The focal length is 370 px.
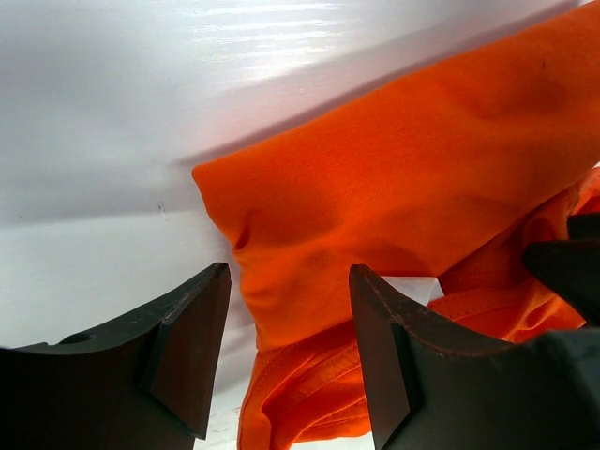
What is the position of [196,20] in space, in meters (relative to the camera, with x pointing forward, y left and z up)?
(0.123, 0.036, 0.071)

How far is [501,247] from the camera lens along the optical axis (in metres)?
0.177

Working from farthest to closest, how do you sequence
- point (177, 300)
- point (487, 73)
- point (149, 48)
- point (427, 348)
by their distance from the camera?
point (487, 73) > point (149, 48) > point (177, 300) > point (427, 348)

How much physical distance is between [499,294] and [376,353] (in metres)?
0.103

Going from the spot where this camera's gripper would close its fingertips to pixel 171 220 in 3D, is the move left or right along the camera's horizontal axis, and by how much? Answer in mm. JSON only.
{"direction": "left", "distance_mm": 53}

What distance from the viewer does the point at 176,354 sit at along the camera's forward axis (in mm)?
88

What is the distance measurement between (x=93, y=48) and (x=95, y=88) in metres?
0.013

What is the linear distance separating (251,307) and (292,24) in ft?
0.410

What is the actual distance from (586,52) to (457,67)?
0.181 ft

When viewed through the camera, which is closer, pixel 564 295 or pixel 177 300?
pixel 177 300

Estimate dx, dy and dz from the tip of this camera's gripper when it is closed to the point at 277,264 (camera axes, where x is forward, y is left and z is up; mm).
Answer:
(14, 5, 1)

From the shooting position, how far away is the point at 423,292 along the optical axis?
16.7cm

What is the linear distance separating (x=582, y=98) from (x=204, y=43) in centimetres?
15.7

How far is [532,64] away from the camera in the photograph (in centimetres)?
14.6

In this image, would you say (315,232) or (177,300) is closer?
(177,300)

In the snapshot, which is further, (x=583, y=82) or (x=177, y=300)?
(x=583, y=82)

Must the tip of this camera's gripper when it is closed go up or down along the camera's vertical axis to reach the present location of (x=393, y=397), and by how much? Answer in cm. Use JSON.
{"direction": "down", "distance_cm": 2.1}

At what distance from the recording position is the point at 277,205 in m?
0.144

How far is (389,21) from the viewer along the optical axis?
0.146 metres

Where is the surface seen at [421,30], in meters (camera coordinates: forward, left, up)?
(0.153, -0.050, 0.084)

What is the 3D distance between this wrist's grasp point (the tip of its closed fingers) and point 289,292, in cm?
2.8

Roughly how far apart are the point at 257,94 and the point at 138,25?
0.152 ft

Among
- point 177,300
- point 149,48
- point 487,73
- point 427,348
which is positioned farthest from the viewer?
point 487,73

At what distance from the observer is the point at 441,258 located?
16.6 centimetres

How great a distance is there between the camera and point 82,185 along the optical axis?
0.142 meters

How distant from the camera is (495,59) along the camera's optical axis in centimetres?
14.5

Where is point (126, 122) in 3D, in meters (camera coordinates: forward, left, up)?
(0.134, 0.065, 0.040)
